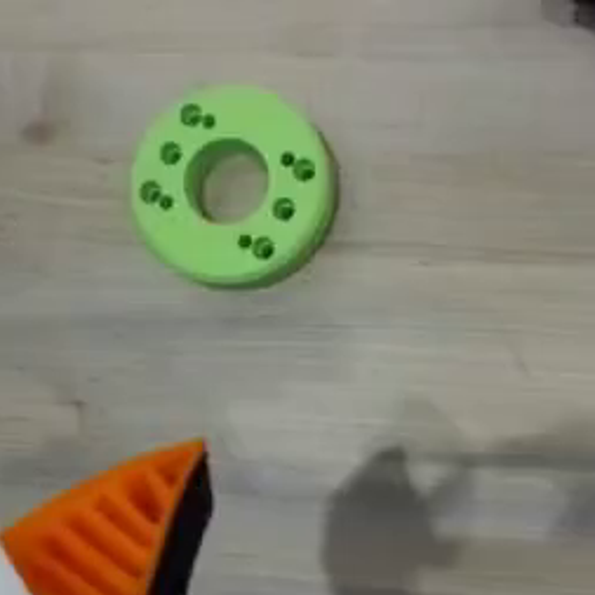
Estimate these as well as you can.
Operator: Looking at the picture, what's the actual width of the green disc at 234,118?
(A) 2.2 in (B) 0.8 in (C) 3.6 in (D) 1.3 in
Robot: C
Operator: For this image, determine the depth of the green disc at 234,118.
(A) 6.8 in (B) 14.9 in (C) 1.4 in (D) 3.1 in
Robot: B
